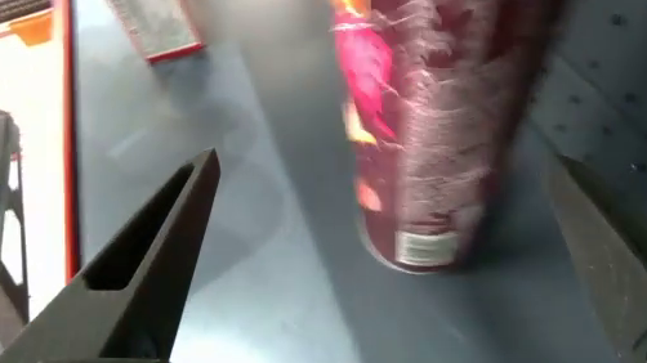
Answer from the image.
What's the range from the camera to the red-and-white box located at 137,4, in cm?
The depth is 30.7 cm.
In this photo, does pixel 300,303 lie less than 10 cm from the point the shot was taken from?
No.
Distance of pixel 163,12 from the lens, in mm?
317 mm from the camera.
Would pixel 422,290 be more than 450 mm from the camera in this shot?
No.
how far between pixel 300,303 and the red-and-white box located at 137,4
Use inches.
It comes to 9.4 in.
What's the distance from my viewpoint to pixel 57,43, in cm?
38.1 cm, roughly.
